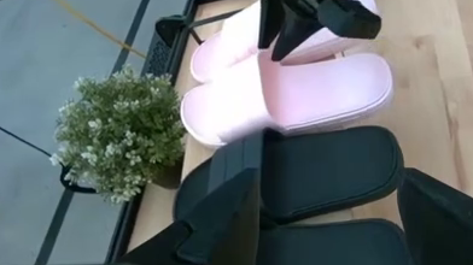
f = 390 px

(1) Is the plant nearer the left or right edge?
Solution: Left
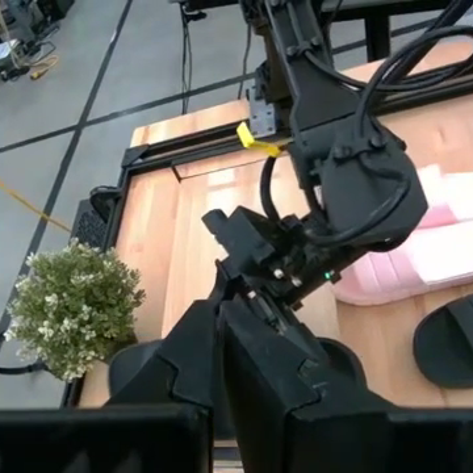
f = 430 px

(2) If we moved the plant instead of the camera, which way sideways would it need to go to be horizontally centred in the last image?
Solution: Right
